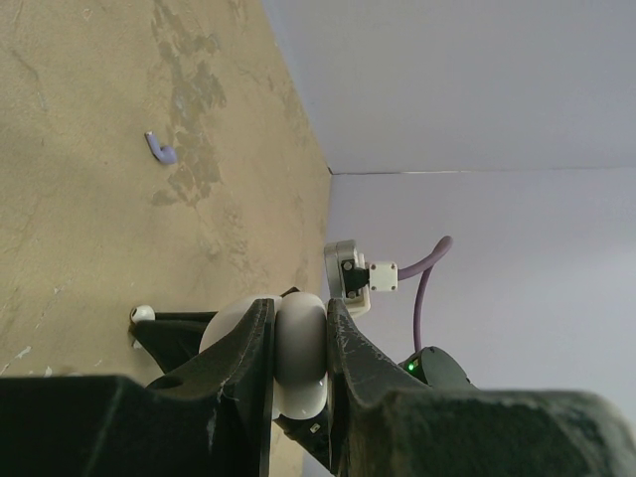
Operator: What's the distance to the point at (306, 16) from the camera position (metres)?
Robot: about 0.558 metres
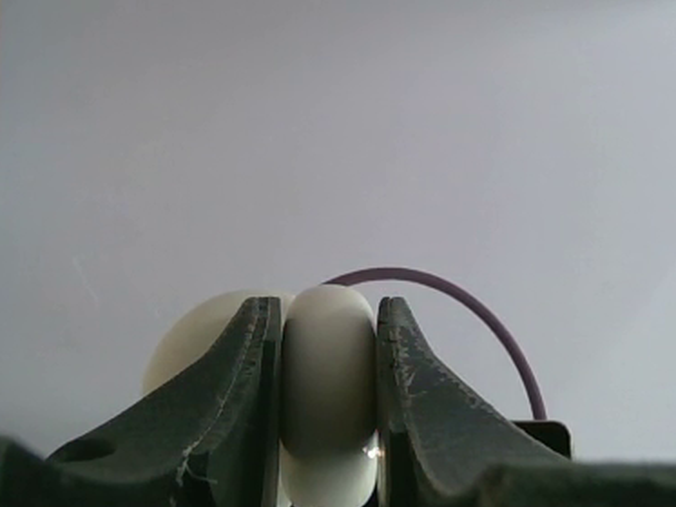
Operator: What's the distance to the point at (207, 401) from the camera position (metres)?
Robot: about 0.091 metres
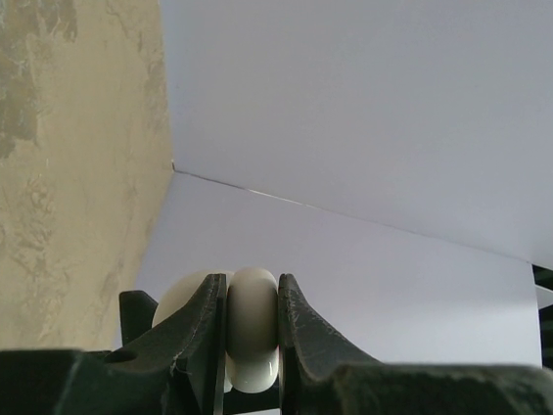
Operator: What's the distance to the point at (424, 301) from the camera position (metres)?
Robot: about 0.861 metres
